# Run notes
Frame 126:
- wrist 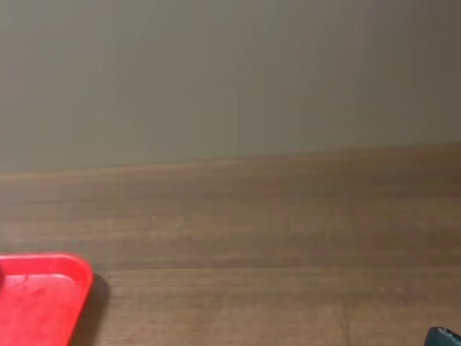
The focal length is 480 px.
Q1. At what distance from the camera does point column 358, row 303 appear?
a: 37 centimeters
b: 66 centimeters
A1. a

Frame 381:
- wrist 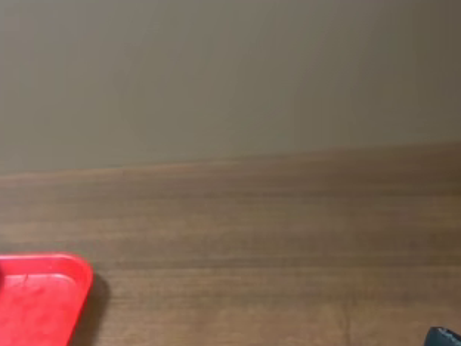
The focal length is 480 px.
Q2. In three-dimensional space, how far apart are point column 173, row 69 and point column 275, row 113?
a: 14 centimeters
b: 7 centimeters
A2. a

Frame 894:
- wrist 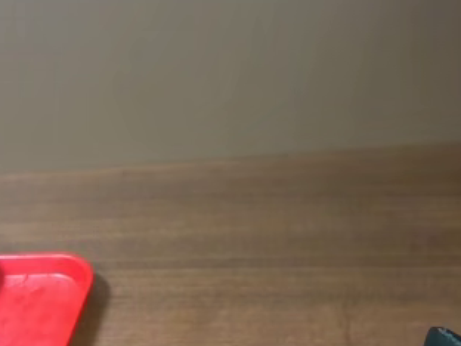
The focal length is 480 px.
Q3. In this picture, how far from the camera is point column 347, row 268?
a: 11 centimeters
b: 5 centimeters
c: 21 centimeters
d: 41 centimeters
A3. d

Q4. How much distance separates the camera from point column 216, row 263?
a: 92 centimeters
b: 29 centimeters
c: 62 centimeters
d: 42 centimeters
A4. d

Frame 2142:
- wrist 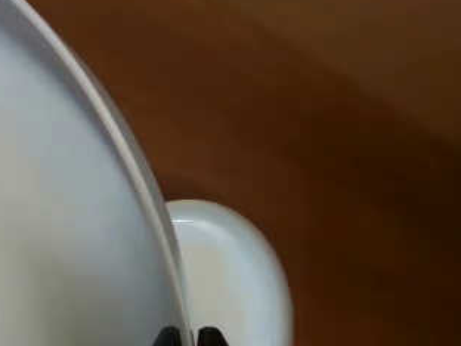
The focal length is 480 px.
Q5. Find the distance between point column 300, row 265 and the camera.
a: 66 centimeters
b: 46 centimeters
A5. b

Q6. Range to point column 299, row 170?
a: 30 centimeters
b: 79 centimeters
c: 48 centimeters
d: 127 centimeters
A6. c

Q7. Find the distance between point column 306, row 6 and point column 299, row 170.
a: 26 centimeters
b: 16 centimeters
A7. b

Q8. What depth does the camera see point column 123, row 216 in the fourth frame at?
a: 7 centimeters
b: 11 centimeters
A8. b

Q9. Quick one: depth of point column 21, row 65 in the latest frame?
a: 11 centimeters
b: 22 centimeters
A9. a

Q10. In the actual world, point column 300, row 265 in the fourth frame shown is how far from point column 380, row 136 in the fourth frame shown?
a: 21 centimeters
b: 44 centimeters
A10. a

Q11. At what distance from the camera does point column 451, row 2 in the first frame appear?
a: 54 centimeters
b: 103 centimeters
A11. a

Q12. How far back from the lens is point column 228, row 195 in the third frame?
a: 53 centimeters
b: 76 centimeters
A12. a

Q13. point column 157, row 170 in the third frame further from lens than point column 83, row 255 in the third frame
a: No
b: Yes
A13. b

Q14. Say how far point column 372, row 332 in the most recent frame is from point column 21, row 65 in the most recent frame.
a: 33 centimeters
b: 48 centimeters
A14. b

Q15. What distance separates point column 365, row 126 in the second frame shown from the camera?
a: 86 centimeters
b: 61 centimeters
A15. b

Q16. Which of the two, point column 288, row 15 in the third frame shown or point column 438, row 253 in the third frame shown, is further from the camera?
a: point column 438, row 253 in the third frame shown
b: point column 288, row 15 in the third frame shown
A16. b

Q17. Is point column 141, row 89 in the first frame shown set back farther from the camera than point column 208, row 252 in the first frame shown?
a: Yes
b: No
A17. a

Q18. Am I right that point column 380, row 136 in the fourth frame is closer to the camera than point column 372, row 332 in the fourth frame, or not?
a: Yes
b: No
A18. b

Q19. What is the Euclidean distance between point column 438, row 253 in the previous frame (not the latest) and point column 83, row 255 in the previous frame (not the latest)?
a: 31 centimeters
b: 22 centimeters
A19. a

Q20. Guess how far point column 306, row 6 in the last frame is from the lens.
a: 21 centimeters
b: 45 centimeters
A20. b

